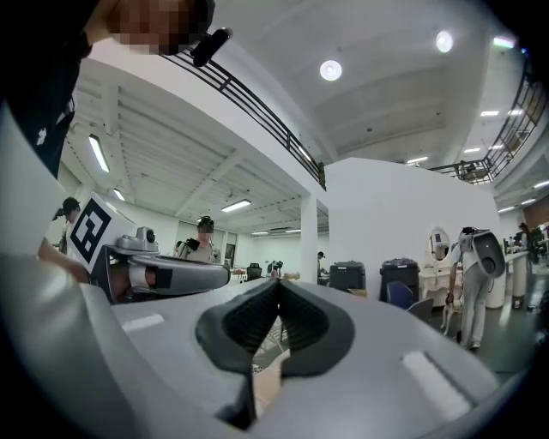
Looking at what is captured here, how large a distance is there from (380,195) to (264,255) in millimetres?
5249

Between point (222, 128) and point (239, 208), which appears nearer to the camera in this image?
point (222, 128)

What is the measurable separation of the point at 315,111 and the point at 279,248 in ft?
18.96

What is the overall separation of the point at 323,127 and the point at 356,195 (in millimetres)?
3660

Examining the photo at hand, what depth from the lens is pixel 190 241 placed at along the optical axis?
4.016ft

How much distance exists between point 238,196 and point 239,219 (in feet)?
5.61

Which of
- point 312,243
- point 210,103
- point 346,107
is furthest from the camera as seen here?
point 346,107

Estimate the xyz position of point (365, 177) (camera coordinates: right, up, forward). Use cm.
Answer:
(204.2, 90.6, 260.3)

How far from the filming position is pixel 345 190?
9.337 ft

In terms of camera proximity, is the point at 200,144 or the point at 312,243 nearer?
the point at 200,144

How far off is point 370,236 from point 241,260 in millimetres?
5660

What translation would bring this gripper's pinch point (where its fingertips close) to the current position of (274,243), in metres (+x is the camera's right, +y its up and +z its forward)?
(-0.176, -1.237, 5.942)

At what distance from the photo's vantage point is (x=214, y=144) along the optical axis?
160.1cm

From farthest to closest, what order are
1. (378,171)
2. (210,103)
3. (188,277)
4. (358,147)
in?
(358,147) → (378,171) → (210,103) → (188,277)

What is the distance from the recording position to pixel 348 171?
291.2 cm

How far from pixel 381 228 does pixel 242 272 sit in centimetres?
466.1

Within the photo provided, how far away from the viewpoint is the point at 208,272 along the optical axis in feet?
0.40

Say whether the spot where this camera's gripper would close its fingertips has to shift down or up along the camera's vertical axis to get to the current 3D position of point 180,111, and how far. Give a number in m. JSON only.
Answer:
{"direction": "up", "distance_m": 1.102}

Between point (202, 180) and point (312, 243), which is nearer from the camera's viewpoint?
point (312, 243)

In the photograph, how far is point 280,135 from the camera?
2.25m

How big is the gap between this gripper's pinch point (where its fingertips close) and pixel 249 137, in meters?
1.64

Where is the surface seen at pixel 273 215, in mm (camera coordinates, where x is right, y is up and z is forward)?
(-166, 12, 4535)

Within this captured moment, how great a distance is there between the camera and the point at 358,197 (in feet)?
8.53

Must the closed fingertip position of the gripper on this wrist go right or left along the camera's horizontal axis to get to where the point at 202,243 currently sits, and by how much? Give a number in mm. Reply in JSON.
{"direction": "left", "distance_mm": 811}

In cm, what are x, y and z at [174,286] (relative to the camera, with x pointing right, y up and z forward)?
(-10.2, -7.0, 9.8)

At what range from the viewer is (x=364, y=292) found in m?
1.41

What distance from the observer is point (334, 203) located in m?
2.95
